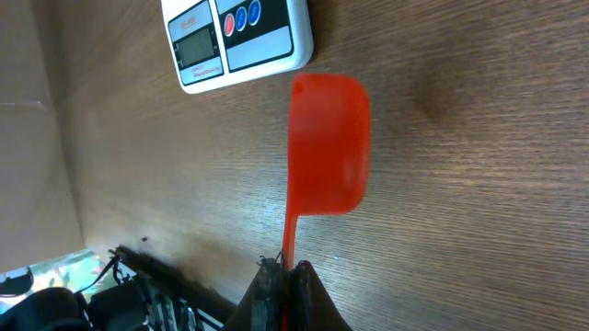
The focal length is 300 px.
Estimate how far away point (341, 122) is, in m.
0.102
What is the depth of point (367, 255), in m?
0.186
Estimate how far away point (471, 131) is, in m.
0.135
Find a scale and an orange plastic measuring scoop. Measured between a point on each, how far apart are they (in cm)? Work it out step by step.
Scale: pixel (240, 40), depth ≈ 20.9 cm
Orange plastic measuring scoop: pixel (329, 102), depth ≈ 10.4 cm
Difference in the image plane ≈ 8.2 cm
Depth difference = 20.9 - 10.4 = 10.5 cm
Distance = sqrt(difference in the image plane^2 + depth difference^2) = sqrt(8.2^2 + 10.5^2) = 13.3 cm
